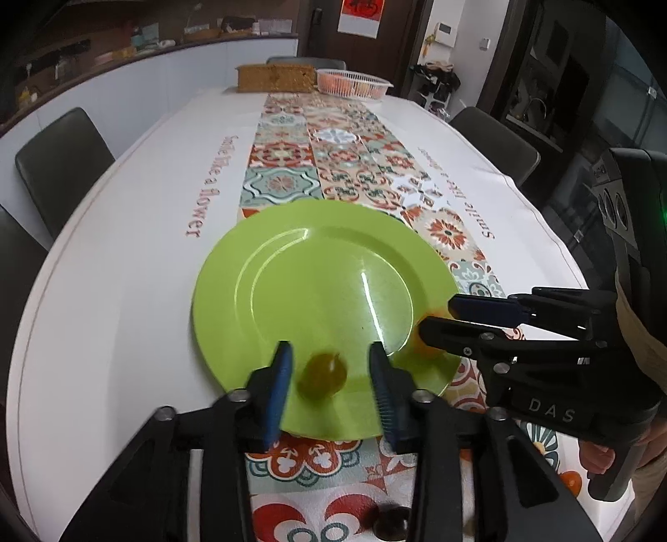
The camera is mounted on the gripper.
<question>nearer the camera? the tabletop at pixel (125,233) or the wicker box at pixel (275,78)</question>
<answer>The tabletop, by the look of it.</answer>
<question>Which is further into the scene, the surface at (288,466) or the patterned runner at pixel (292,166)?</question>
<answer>I'd go with the patterned runner at pixel (292,166).</answer>
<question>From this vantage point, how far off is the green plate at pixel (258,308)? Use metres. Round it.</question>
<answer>It's about 0.19m away.</answer>
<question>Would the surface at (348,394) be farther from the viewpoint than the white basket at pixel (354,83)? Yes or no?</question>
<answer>No</answer>
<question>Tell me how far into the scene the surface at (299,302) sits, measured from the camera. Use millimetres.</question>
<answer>That's 201mm.</answer>
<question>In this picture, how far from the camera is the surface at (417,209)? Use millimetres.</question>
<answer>Depth: 312mm.</answer>
